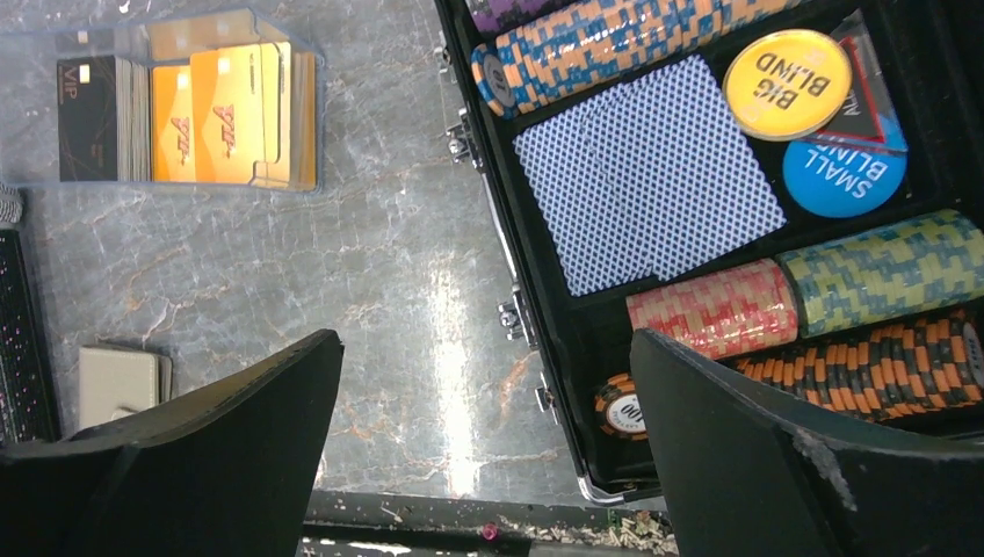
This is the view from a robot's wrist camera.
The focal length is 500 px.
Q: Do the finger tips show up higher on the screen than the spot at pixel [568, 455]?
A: yes
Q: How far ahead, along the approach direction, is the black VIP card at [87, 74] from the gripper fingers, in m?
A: 0.238 m
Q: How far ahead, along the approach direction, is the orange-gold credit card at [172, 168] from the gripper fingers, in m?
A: 0.201 m
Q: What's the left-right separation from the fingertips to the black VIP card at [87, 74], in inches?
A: left: 10.6 in
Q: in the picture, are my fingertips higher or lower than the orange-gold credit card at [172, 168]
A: lower
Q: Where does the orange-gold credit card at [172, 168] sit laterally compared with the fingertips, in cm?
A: left: 22.2 cm
